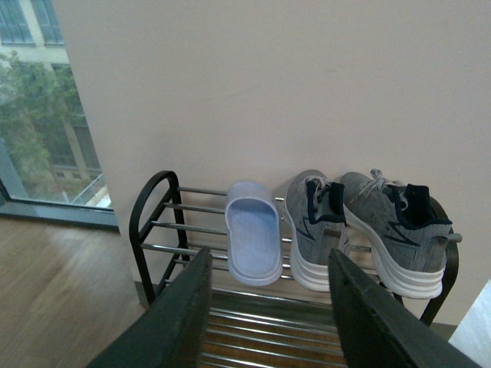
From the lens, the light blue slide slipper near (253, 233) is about 49.5 centimetres away.
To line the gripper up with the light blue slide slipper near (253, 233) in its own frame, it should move 0.4 centimetres to the right and 24.2 centimetres down.
